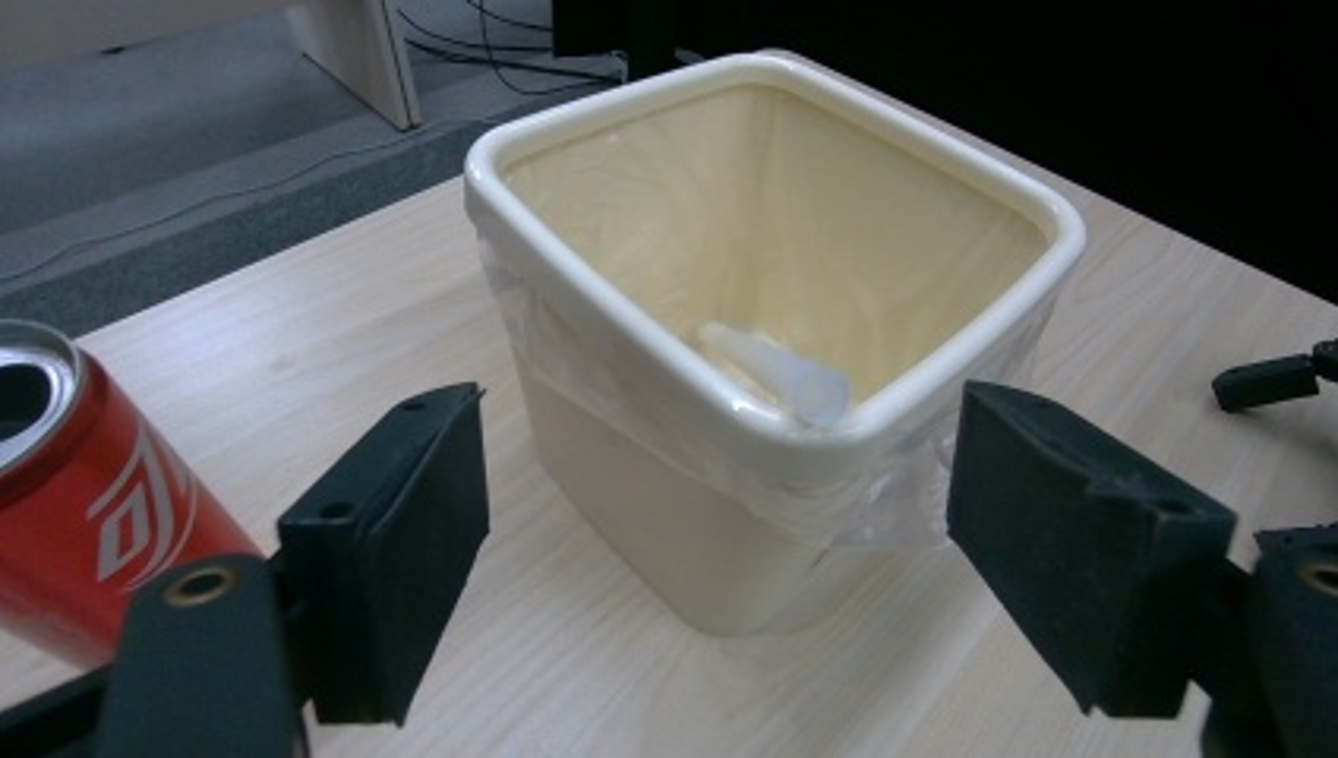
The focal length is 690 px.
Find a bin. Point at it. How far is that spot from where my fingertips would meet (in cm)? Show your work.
Where the fingertips would meet: pixel (727, 425), depth ~ 11.4 cm
Bin: pixel (730, 197), depth ~ 31.7 cm
Forward = object depth - fingertip depth = 31.7 - 11.4 = 20.3 cm
Right of the fingertips ~ 1.9 cm
Down from the fingertips ~ -9.2 cm
Total distance = sqrt(forward**2 + right**2 + down**2) = sqrt(20.3**2 + 1.9**2 + (-9.2)**2) = 22.4 cm
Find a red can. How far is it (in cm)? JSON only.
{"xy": [115, 516], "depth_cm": 16.7}
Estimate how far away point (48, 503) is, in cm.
15.2
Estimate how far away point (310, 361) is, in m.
0.35
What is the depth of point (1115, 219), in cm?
47.6
